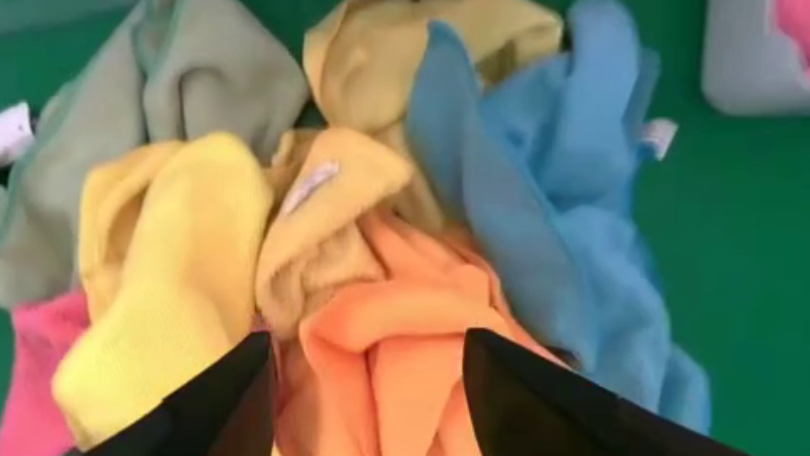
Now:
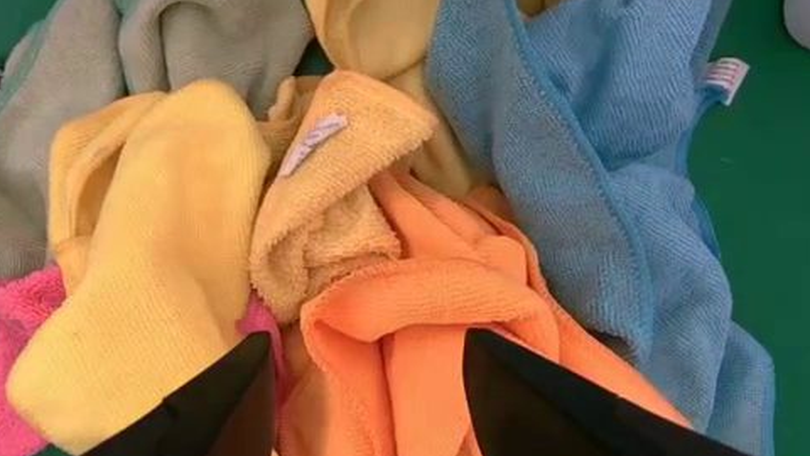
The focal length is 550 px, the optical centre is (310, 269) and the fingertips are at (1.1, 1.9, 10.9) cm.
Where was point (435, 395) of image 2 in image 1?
[412, 398]
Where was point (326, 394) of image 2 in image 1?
[320, 400]
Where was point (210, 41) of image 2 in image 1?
[222, 99]
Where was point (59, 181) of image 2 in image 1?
[90, 216]
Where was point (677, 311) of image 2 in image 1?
[621, 332]
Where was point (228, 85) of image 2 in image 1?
[238, 136]
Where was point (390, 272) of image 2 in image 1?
[375, 293]
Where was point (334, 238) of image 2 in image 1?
[327, 267]
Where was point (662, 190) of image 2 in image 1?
[606, 229]
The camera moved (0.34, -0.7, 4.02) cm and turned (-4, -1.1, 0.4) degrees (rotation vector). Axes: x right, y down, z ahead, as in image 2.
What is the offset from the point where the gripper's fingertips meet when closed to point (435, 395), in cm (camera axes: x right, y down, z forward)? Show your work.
Match in image 1: (412, 398)
Lens distortion: small
With the camera's turn undone = (412, 398) rotated by (4, 1.1, -0.4) degrees = (422, 358)
Parallax in y = 358 - 395 = -37 px
Pixels from centre = 358 - 269 = 89 px
Depth = (focal length * move down - pixels from centre * move ahead) / parallax = (550 * (-0.7) - 89 * 4.02) / (-37) = (-385 - 357.78) / (-37) = -742.78 / (-37) = 20.1 cm
Right of the camera = (x - centre x) * depth / focal length = (435 - 310) * 20.1 / 550 = 4.6 cm
Down from the camera = (y - centre y) * depth / focal length = (395 - 269) * 20.1 / 550 = 4.6 cm
From the fingertips = (right, down, depth) - fingertips = (4.6, 4.6, 20.1) - (1.1, 1.9, 10.9) = (3.5, 2.7, 9.2) cm
Would the fingertips close on that exact spot? no
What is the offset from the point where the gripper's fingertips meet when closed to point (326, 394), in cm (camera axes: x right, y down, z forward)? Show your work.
Match in image 1: (320, 400)
Lens distortion: small
With the camera's turn undone = (320, 400) rotated by (4, 1.1, -0.4) degrees = (331, 360)
Parallax in y = 360 - 394 = -34 px
Pixels from centre = 360 - 269 = 91 px
Depth = (focal length * move down - pixels from centre * move ahead) / parallax = (550 * (-0.7) - 91 * 4.02) / (-34) = (-385 - 365.82) / (-34) = -750.82 / (-34) = 22.1 cm
Right of the camera = (x - centre x) * depth / focal length = (326 - 310) * 22.1 / 550 = 0.6 cm
Down from the camera = (y - centre y) * depth / focal length = (394 - 269) * 22.1 / 550 = 5.0 cm
From the fingertips = (right, down, depth) - fingertips = (0.6, 5.0, 22.1) - (1.1, 1.9, 10.9) = (-0.5, 3.1, 11.2) cm
Would the fingertips close on that exact spot? no
